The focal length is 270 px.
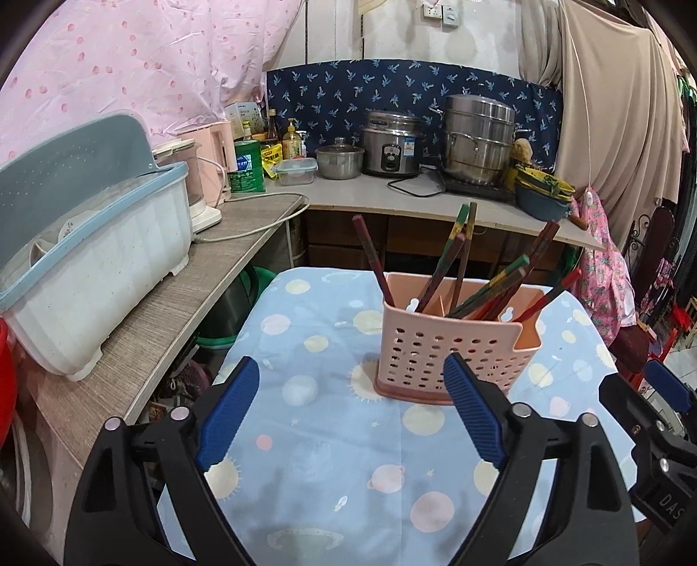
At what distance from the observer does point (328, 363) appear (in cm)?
35.6

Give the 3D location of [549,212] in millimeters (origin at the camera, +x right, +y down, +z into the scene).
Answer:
(682, -238, 707)

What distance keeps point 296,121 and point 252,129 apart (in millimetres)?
240

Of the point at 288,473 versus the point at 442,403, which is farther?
the point at 442,403

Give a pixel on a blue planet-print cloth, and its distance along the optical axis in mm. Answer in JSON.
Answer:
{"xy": [331, 440], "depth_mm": 266}

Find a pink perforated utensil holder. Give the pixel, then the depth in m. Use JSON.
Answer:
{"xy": [440, 348], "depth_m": 0.247}

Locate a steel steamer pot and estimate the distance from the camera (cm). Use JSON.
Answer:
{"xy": [479, 139], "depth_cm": 72.5}

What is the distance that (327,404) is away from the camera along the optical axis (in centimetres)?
30.5

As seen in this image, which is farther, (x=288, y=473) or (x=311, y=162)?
(x=311, y=162)

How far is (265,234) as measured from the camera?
0.54m

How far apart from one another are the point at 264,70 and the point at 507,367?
4.704 feet

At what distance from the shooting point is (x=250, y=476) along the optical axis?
0.22 meters

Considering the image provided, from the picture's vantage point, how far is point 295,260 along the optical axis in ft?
2.96

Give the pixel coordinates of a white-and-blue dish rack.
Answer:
[83, 261]

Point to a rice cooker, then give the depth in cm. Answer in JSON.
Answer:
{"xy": [392, 144], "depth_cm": 88.0}

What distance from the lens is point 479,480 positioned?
210 mm

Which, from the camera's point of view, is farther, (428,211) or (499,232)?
(499,232)

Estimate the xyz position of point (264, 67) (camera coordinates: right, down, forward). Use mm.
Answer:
(-401, -1019, 920)

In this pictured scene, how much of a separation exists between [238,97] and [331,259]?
85.1cm

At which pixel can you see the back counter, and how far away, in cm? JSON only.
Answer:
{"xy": [375, 196], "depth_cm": 80.1}

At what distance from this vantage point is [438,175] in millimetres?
1075

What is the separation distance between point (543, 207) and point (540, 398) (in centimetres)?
70.9

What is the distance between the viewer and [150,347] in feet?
0.93
